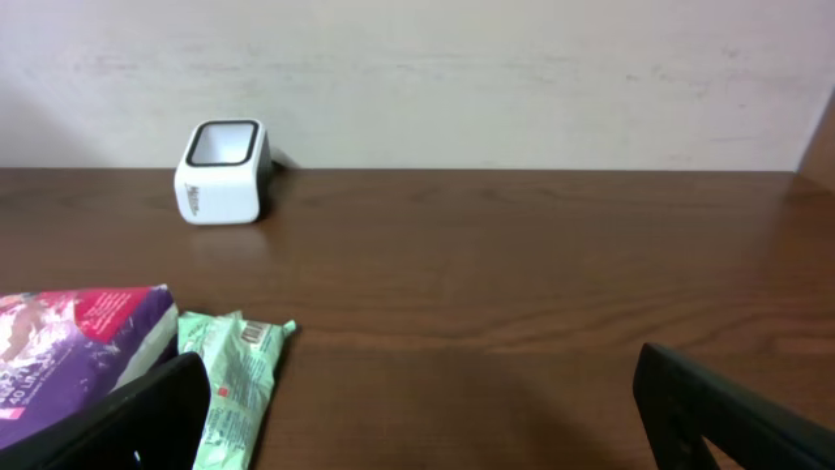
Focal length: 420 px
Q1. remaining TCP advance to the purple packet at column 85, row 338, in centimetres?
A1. 12.7 cm

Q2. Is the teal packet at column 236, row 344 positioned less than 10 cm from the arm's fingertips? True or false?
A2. false

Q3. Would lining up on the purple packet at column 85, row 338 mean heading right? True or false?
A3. false

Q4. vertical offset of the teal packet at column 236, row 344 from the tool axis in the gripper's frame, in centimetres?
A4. down: 11.2 cm

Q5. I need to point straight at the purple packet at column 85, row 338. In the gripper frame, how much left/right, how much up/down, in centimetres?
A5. left: 19.6 cm; down: 8.9 cm

